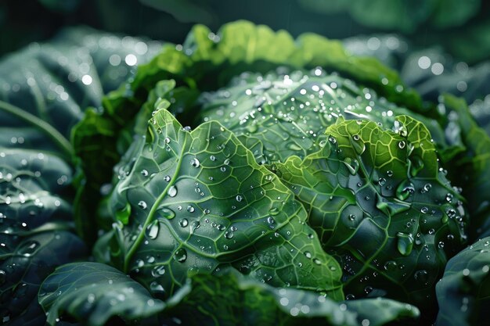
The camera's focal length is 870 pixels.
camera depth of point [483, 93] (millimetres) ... 607
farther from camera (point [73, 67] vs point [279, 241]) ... point [73, 67]
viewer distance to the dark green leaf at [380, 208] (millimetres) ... 452
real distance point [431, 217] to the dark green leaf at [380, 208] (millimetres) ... 31
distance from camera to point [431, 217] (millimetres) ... 463
